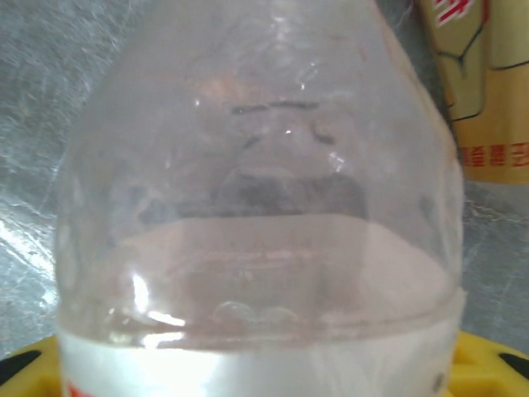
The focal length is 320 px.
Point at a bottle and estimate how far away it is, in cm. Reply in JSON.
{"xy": [258, 244], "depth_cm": 11.8}
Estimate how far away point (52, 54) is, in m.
0.121
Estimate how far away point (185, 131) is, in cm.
12.2
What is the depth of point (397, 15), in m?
0.130
